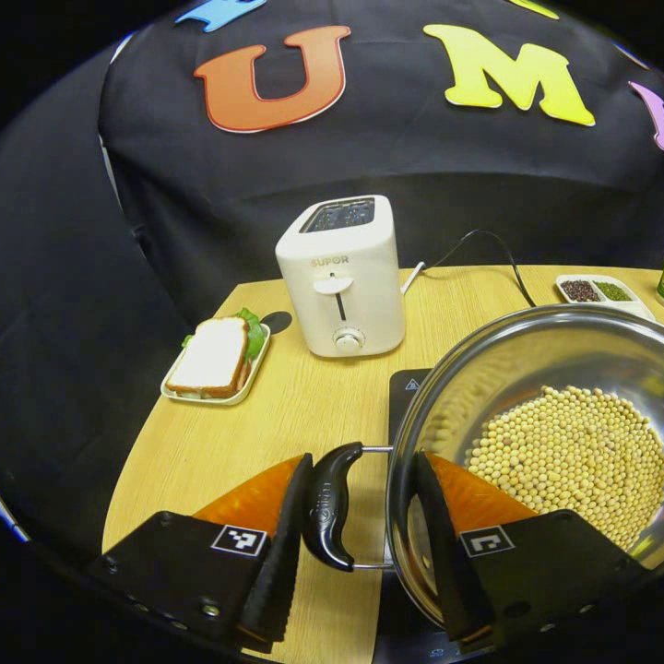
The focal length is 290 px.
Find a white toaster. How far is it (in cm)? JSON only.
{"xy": [340, 277], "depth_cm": 25.0}
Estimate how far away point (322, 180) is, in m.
0.426
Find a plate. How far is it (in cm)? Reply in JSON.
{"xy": [250, 379], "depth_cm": 29.2}
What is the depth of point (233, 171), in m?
0.401
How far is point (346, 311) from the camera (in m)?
0.277
